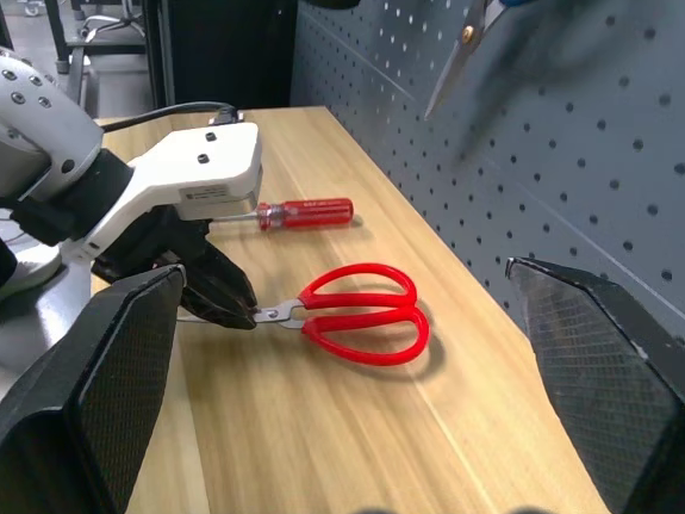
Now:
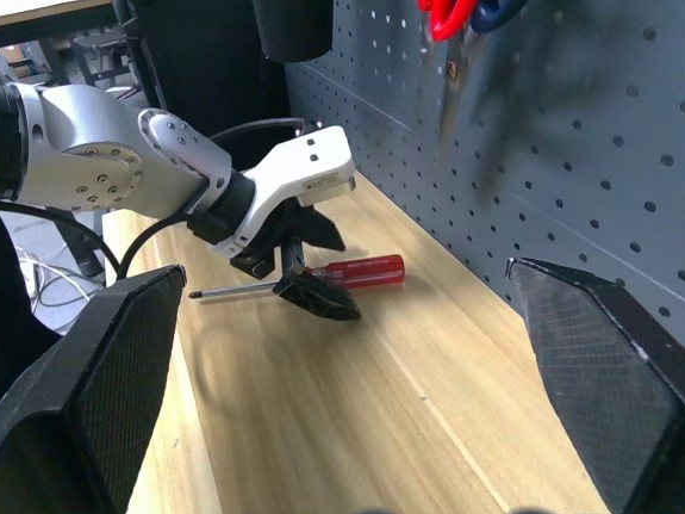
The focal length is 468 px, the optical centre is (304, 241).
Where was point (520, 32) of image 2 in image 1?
[539, 18]
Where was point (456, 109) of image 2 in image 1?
[463, 82]
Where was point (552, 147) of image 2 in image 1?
[543, 125]
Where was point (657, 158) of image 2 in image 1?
[630, 141]
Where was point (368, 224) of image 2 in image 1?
[353, 181]
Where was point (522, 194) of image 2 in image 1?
[506, 167]
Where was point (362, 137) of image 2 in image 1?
[362, 103]
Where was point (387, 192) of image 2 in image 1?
[375, 157]
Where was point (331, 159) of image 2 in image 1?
moved
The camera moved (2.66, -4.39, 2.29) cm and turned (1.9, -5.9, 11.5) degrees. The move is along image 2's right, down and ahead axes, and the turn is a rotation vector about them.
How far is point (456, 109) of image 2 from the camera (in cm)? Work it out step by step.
In image 1: (463, 82)
Lens distortion: small
With the camera's turn undone = (463, 82) rotated by (-1.9, 5.9, -11.5) degrees = (481, 59)
Shift in y = 59 - 109 = -50 px
Pixels from centre = 59 - 241 = -182 px
Depth = (focal length * move down - pixels from centre * move ahead) / shift = (468 * (-4.39) - (-182) * 2.29) / (-50) = (-2054.52 - (-416.78)) / (-50) = -1637.74 / (-50) = 32.8 cm
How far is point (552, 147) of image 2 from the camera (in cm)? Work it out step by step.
In image 1: (543, 125)
Lens distortion: small
With the camera's turn undone = (543, 125) rotated by (-1.9, 5.9, -11.5) degrees = (576, 83)
Shift in y = 83 - 147 = -64 px
Pixels from centre = 83 - 241 = -158 px
Depth = (focal length * move down - pixels from centre * move ahead) / shift = (468 * (-4.39) - (-158) * 2.29) / (-64) = (-2054.52 - (-361.82)) / (-64) = -1692.7 / (-64) = 26.4 cm
